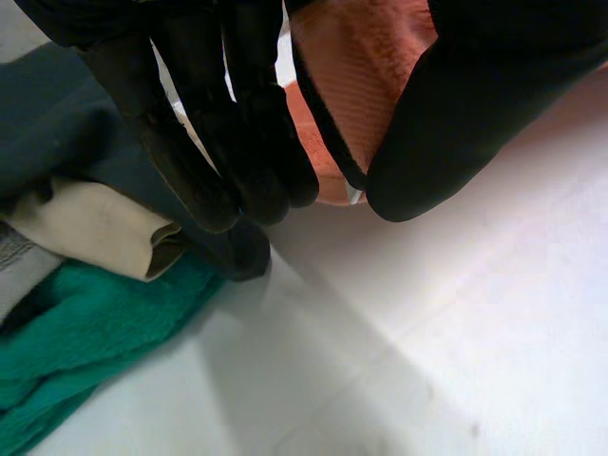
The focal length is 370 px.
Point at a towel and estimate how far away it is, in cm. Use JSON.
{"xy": [89, 223], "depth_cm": 19.6}
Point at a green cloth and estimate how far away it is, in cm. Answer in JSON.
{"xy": [104, 318], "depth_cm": 21.1}
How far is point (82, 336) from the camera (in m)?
0.209
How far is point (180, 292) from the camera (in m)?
0.224
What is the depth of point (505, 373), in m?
0.176
